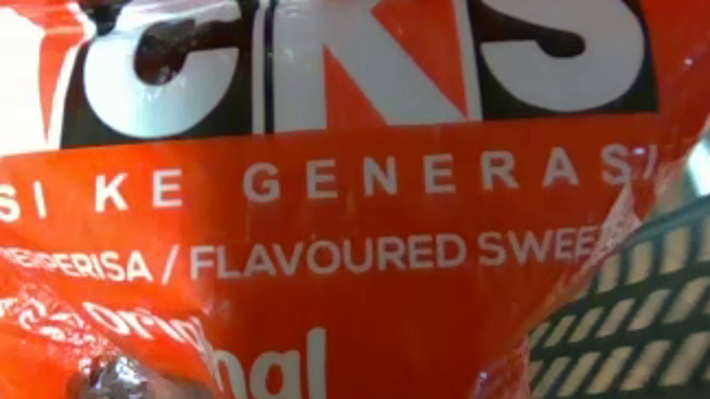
(1) i need the depth for the point at [336, 200]
A rough figure will do. Write numbers in words.
Solution: Seven centimetres.
(2) Quick one: depth of the point at [640, 233]? A rough figure will do. Write numbers in words.
Solution: Thirty-six centimetres.
(3) Depth to the point at [415, 176], please. A rough figure will do. Write numbers in words.
Solution: Seven centimetres.
(4) How far is the point at [415, 176] away from the point at [329, 360]? A rough figure will do. Write numbers in words.
Solution: Two centimetres.
(5) the depth at the point at [329, 360]? A rough figure will do. Write numbers in words.
Solution: Seven centimetres.
(6) How far do you reckon the point at [367, 323] is from the point at [145, 213]? A rough figure will do. Write numbers in words.
Solution: Three centimetres.
(7) Estimate the distance that separates the point at [426, 290] and the point at [640, 233]. A rough figure will do. Write numbers in words.
Solution: Thirty-two centimetres.
(8) Estimate depth: the point at [426, 290]. A rough figure will do. Write numbers in words.
Solution: Seven centimetres.
